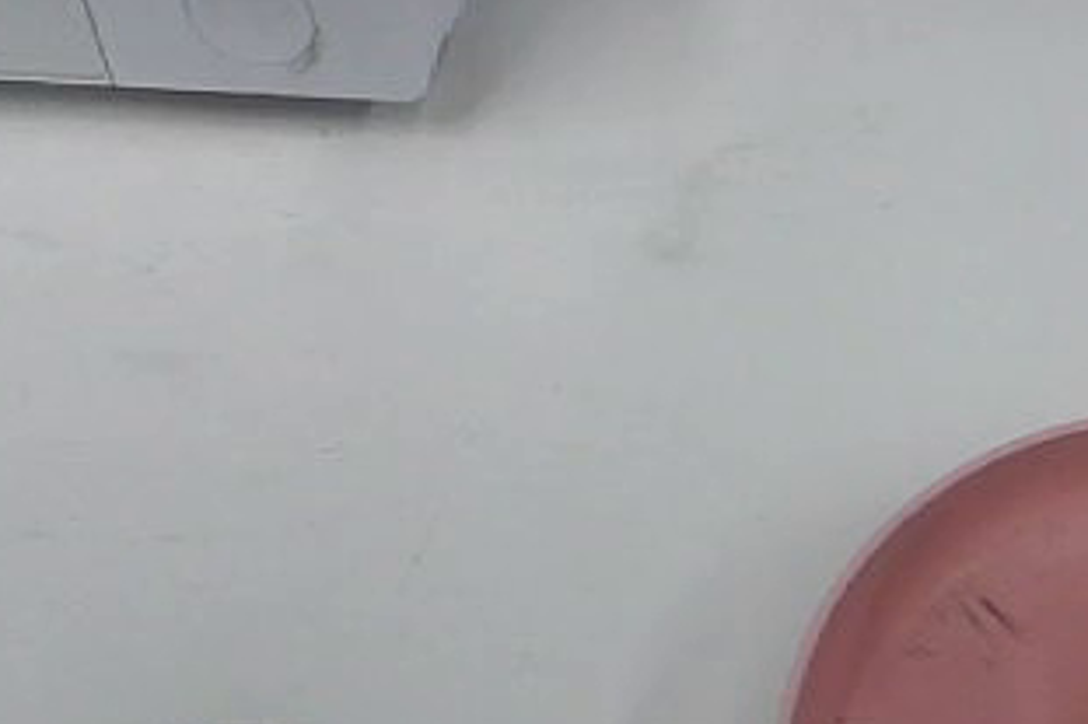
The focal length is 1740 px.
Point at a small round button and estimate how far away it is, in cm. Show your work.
Pixel: (250, 12)
Endpoints: (187, 13), (313, 13)
Apparent span = 313 − 187 = 126 px
Physical span ≈ 3.6 cm
Distance from the camera = focal length × physical span / apparent span = 1740 × 3.6 / 126 = 49.7 cm
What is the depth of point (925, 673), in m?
0.396
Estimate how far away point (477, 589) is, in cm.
42.2
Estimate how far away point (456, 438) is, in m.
0.454
